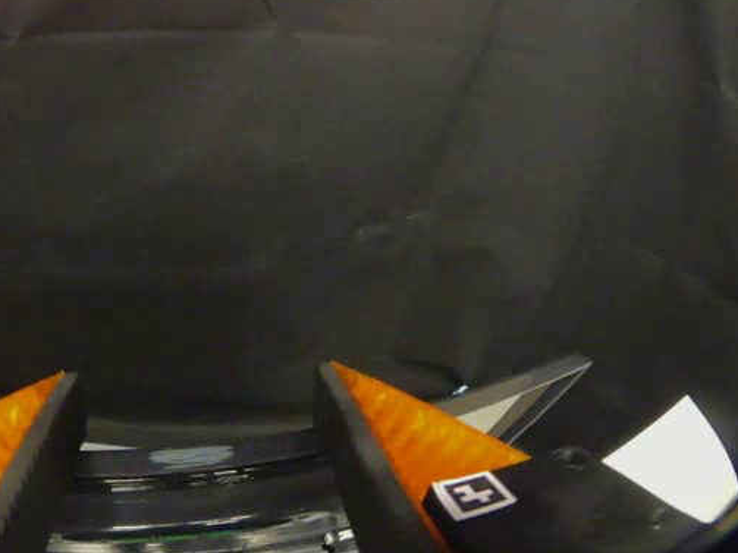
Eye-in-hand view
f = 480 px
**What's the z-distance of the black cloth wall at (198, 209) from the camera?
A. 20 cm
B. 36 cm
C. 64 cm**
C.

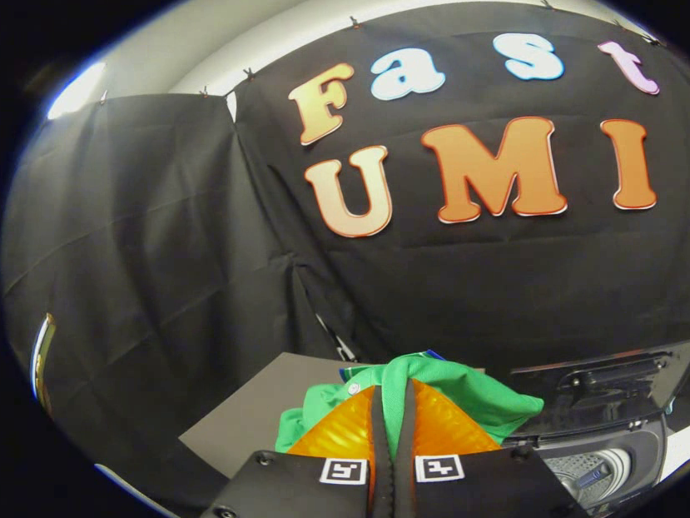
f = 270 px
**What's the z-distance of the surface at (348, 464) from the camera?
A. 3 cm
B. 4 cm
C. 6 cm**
C.

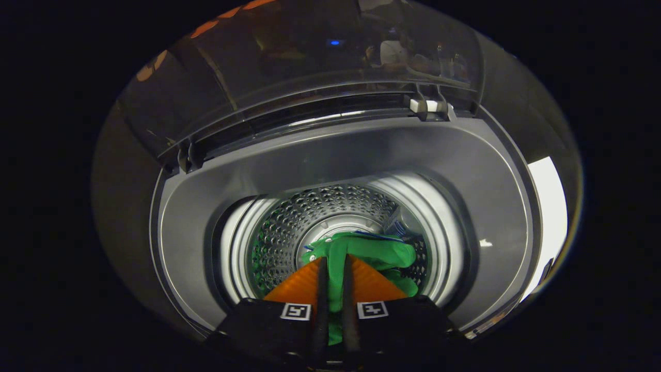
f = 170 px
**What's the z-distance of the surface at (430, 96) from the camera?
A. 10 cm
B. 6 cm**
A.

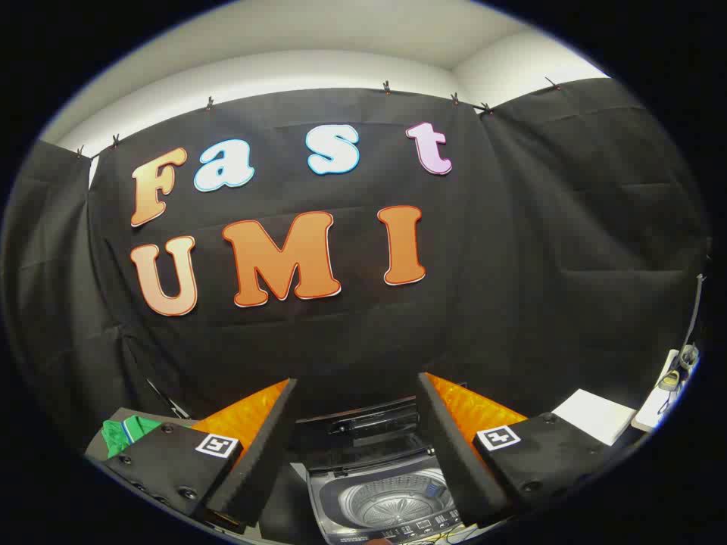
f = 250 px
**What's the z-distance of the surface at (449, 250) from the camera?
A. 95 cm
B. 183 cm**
A.

